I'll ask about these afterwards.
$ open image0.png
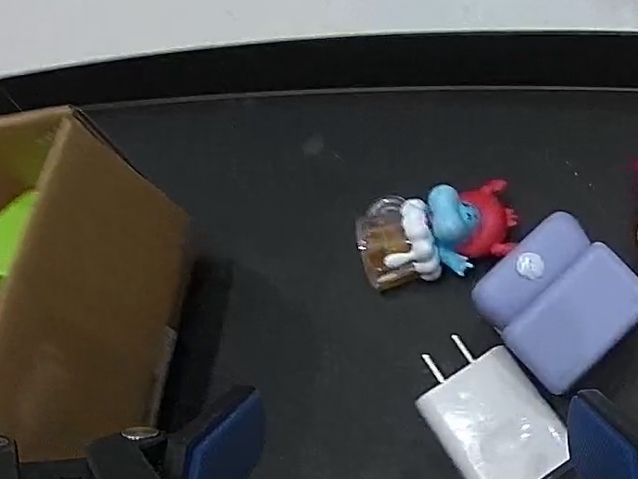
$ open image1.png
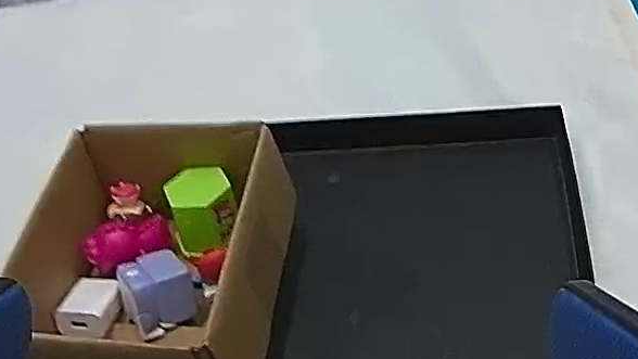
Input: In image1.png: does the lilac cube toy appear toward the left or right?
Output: left
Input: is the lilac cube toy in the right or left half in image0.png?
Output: right
